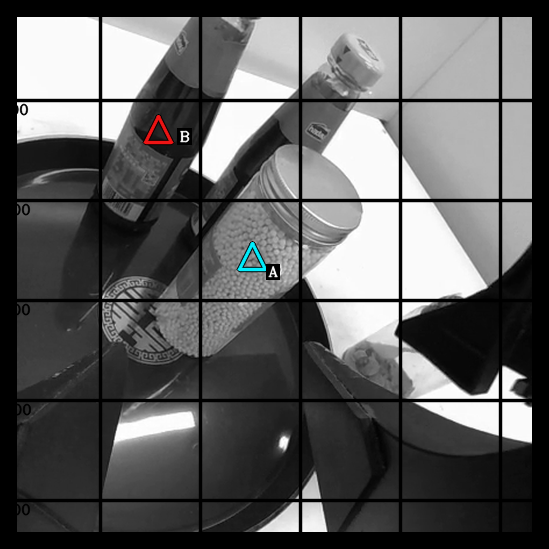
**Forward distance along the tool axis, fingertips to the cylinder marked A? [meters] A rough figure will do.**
~0.09 meters

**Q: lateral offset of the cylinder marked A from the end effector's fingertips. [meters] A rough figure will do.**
right 0.02 meters

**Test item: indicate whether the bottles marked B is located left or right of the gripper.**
left

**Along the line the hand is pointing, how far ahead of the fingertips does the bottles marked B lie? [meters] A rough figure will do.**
~0.18 meters

